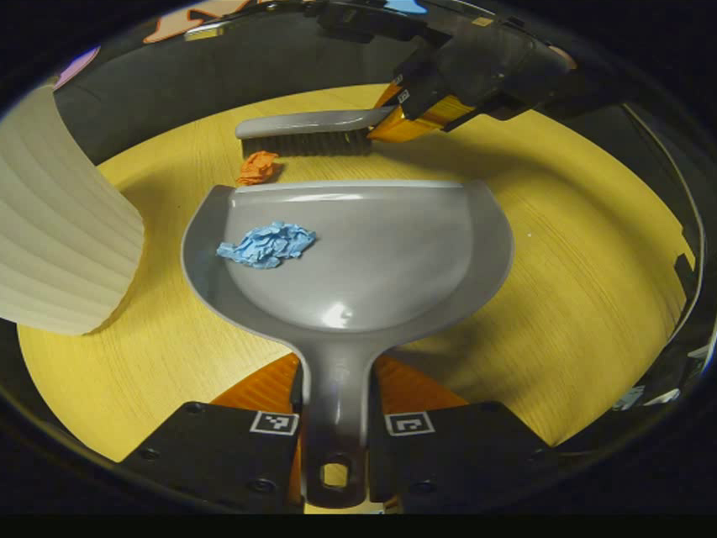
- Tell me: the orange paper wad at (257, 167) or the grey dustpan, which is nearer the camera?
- The grey dustpan.
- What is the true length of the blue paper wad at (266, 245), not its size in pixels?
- About 6.9 centimetres.
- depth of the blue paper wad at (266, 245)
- About 18.3 centimetres.
